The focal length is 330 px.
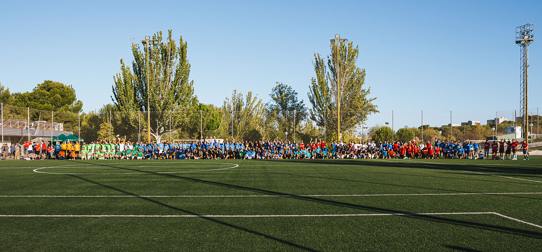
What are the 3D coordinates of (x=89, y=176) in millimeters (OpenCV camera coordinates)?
(-6416, 1789, 11828)

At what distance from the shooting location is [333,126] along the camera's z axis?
109 feet

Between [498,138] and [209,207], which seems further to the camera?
[498,138]

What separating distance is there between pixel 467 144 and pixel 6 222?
1075 inches

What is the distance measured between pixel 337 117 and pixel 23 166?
23762mm

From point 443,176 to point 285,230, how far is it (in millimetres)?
8761

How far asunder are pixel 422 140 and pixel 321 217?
29442 mm

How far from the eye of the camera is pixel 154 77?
118 feet

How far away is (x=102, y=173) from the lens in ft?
42.0

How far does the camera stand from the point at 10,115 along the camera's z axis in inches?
1056

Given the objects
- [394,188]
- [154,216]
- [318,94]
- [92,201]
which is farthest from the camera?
[318,94]

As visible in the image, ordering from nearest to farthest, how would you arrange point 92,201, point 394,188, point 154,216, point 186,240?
point 186,240
point 154,216
point 92,201
point 394,188

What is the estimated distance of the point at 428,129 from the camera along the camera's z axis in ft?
170

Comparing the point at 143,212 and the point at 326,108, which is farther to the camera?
the point at 326,108

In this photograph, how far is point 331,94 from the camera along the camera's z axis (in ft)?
117

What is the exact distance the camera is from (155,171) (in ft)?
45.1

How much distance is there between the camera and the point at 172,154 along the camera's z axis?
24.3 meters

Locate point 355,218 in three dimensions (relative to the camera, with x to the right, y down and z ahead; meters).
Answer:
(1.42, 1.56, 5.62)

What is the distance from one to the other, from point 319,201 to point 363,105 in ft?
96.2

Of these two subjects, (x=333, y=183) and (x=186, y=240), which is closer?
(x=186, y=240)

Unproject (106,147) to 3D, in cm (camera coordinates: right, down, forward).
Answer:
(-1176, 158, 2392)

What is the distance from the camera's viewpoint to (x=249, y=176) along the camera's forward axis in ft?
38.2

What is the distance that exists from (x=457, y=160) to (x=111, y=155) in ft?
77.3
